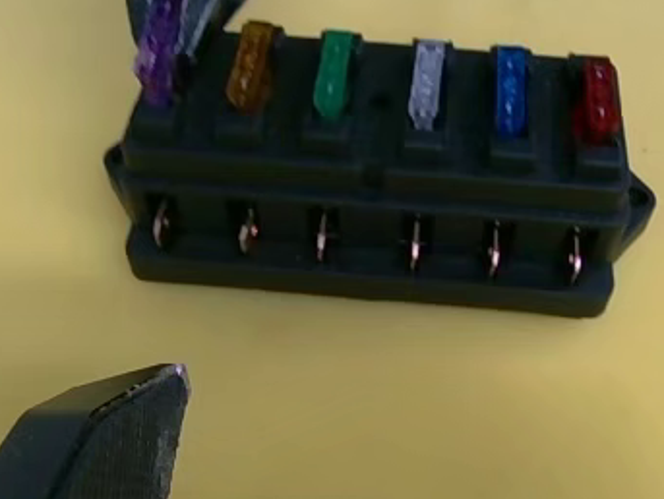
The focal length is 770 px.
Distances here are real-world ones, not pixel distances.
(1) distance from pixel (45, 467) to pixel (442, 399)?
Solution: 91 mm
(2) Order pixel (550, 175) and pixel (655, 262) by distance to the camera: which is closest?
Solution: The nearer one is pixel (550, 175).
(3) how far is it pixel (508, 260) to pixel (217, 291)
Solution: It comes to 60 mm.
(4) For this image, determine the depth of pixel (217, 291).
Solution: 162 mm or so.
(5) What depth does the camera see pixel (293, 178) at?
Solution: About 144 mm.
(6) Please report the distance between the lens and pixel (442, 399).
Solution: Depth: 145 mm.
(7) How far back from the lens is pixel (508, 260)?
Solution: Estimated at 149 mm.
